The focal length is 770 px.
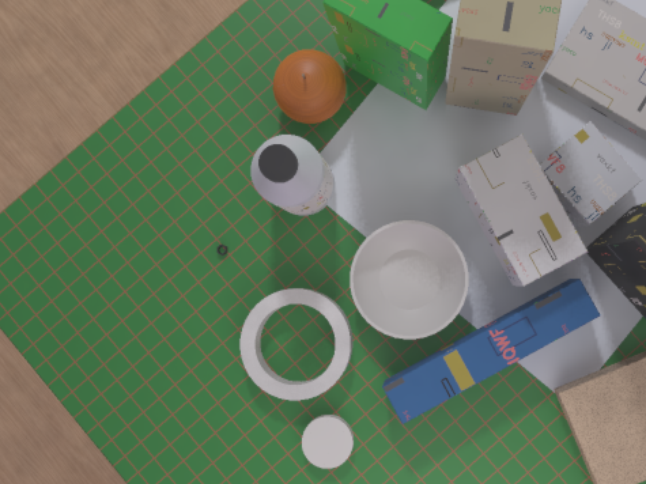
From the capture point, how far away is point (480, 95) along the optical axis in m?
0.68

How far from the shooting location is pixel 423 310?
728mm

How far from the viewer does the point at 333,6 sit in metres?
0.59

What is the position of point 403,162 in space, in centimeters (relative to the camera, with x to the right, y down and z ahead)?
(7.9, -7.8, 74.3)

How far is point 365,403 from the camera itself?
0.74 metres

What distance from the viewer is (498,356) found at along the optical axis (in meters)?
0.68

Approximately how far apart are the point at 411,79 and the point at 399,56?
52 mm

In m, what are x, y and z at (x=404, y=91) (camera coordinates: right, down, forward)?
(0.077, -0.142, 0.718)

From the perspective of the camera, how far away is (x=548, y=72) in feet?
2.31

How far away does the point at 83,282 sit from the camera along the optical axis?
0.78 metres

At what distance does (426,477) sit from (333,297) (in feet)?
0.63

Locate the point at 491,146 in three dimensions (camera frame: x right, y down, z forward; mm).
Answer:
(164, -93, 733)

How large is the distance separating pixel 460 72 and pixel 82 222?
1.320 ft

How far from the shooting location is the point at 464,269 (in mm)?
697

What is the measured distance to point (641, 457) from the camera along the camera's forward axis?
2.214ft
